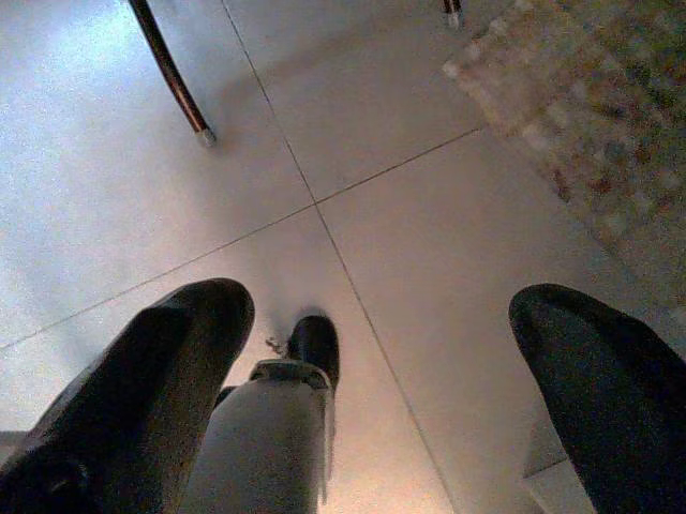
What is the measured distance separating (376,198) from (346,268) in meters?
0.109

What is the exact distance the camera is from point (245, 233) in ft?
2.047

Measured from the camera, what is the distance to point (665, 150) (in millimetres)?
637

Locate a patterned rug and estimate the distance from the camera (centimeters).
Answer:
(590, 96), 64.4 centimeters

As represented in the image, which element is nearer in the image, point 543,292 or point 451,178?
point 543,292

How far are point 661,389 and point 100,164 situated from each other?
2.350 feet

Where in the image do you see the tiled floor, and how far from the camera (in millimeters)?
(407, 214), 621 millimeters

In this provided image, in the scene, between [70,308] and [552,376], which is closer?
[552,376]

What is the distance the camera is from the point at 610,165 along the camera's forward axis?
2.092 feet

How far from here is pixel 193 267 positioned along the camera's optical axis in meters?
0.624

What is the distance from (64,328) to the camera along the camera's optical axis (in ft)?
2.056

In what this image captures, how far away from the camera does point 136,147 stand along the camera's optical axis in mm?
633

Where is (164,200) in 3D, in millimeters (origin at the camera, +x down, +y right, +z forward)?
(-75, -260, 629)

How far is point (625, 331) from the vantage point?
7.1 cm

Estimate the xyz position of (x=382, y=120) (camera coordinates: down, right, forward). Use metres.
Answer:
(-0.191, 0.056, 0.629)

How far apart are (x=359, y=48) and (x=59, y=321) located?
1.941ft

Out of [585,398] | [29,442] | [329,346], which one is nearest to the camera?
[29,442]

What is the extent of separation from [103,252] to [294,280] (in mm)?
282

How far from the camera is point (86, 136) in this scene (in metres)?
0.638
